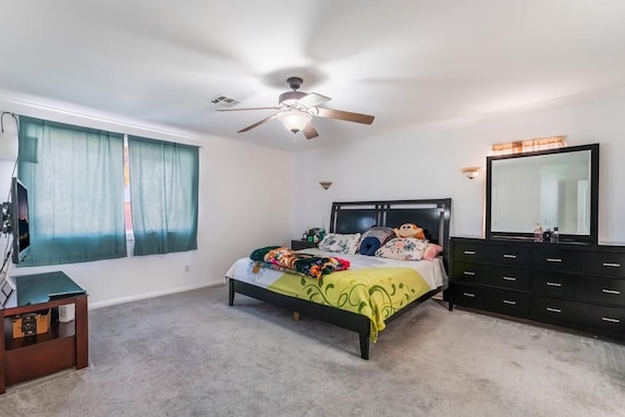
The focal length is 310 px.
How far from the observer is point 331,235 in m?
5.03

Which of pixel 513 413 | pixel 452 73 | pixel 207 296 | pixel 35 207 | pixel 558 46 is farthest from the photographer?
pixel 207 296

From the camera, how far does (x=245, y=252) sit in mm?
5523

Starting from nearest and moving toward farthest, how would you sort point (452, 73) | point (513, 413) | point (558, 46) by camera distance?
point (513, 413), point (558, 46), point (452, 73)

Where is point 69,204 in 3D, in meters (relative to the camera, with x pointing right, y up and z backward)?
(-2.89, 0.05, -3.58)

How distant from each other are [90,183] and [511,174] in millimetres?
5214

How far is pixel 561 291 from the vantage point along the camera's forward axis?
10.3ft

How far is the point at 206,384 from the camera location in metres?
2.16

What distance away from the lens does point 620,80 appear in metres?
3.02

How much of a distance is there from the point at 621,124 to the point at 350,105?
2.82m

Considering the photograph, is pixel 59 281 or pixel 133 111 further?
pixel 133 111

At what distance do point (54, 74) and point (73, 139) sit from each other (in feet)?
3.53

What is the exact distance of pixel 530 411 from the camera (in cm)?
192

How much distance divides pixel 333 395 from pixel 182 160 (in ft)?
12.8

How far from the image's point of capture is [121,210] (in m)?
4.01

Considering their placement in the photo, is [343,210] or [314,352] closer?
[314,352]

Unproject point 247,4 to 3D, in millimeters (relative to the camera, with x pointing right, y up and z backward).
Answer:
(-399, 1246, -1912)

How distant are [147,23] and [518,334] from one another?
4202 mm

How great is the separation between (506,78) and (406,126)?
169cm

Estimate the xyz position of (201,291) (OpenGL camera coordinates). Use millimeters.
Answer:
(-1695, -1273, -4623)

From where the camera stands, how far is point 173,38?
2268 mm

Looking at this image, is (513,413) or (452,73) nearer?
(513,413)

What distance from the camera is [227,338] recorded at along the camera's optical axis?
9.69ft
